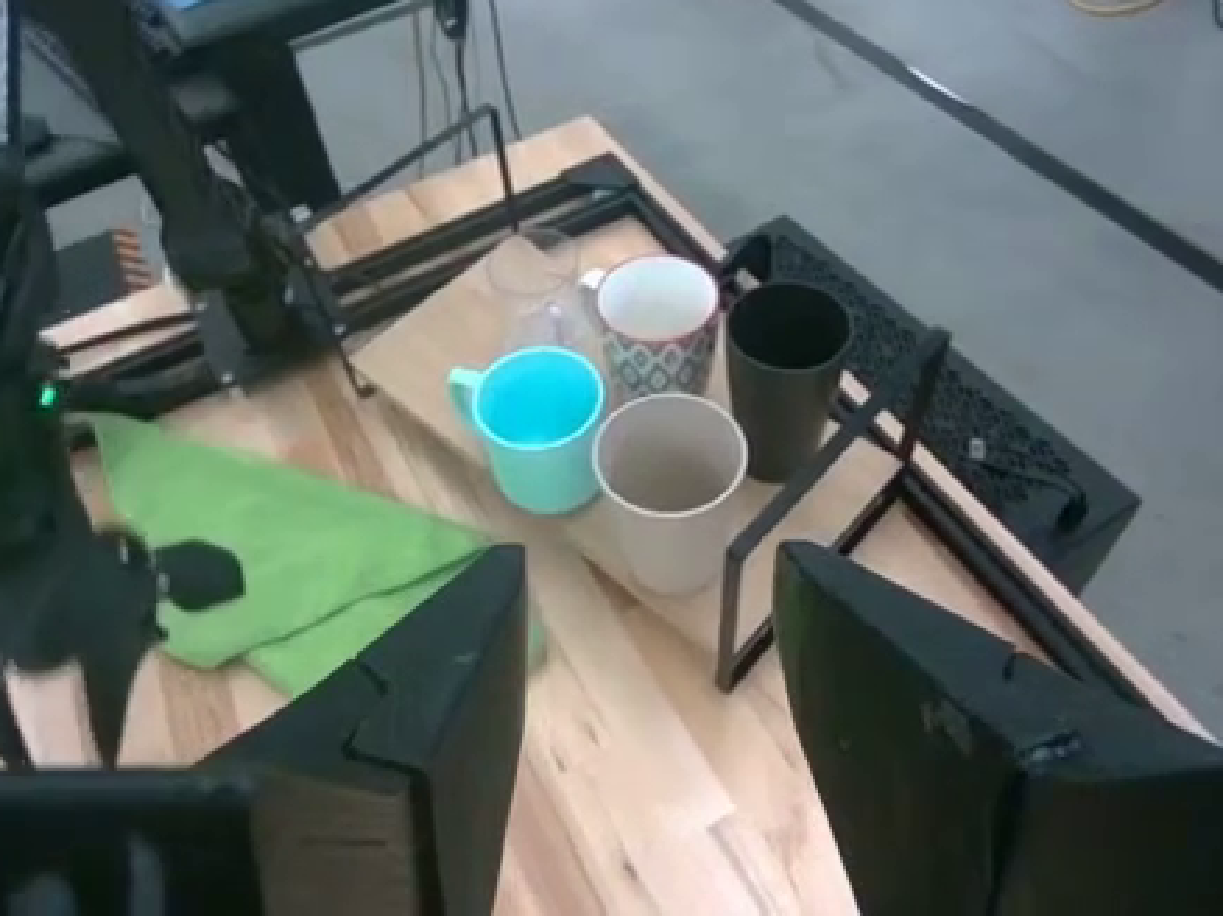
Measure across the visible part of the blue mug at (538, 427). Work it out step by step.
Actual size ≈ 11.3 cm
Opposite edges: (517, 354), (563, 512)
Apparent size = √((563 − 517)² + (512 − 354)²) = 165 px
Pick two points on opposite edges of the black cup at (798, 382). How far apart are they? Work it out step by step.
Actual size ≈ 6.6 cm
Opposite edges: (730, 382), (839, 382)
Apparent size = 839 − 730 = 109 px
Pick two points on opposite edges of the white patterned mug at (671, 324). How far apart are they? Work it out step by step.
Actual size ≈ 7.4 cm
Opposite edges: (604, 332), (715, 319)
Apparent size = √((715 − 604)² + (332 − 319)²) = 112 px
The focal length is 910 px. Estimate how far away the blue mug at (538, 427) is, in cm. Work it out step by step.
Depth = focal length × actual size / apparent size = 910 × 11.3 / 165 = 62.3 cm
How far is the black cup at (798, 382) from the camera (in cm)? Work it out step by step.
Depth = focal length × actual size / apparent size = 910 × 6.6 / 109 = 55.1 cm
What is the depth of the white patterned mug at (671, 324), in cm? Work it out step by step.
Depth = focal length × actual size / apparent size = 910 × 7.4 / 112 = 60.1 cm
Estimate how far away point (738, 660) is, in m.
0.59
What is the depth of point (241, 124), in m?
1.03
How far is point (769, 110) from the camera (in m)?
2.44
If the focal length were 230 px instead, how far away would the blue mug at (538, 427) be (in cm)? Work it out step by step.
Depth = focal length × actual size / apparent size = 230 × 11.3 / 165 = 15.8 cm
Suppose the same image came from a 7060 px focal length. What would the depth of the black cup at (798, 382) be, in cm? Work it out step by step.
Depth = focal length × actual size / apparent size = 7060 × 6.6 / 109 = 427.5 cm
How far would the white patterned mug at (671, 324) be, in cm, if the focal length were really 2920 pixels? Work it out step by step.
Depth = focal length × actual size / apparent size = 2920 × 7.4 / 112 = 192.9 cm
